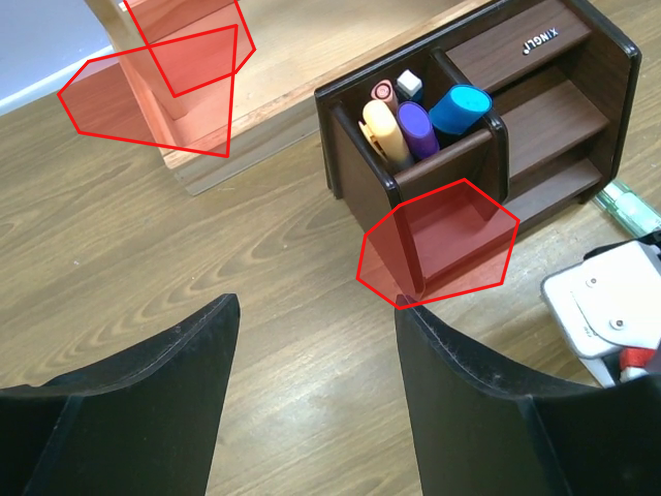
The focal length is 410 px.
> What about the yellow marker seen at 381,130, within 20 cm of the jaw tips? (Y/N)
Y
